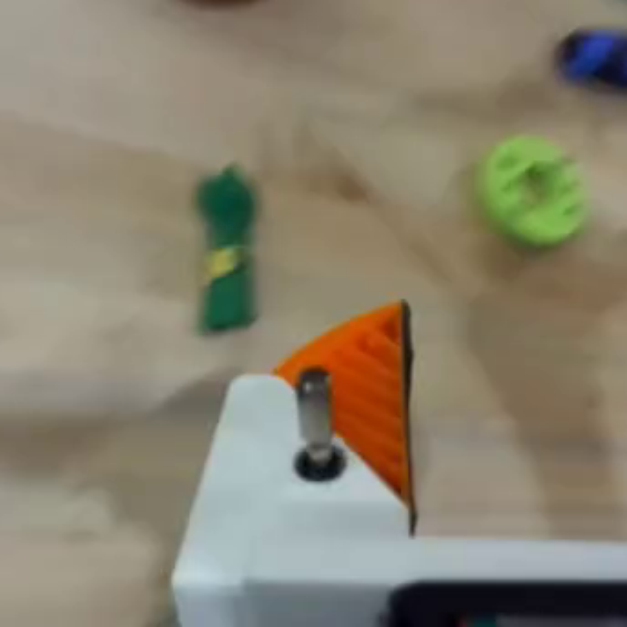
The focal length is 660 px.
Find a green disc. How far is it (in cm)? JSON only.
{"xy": [531, 186], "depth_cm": 52.5}
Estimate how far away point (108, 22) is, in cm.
40.3
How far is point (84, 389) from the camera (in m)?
0.356
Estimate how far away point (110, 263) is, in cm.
37.4
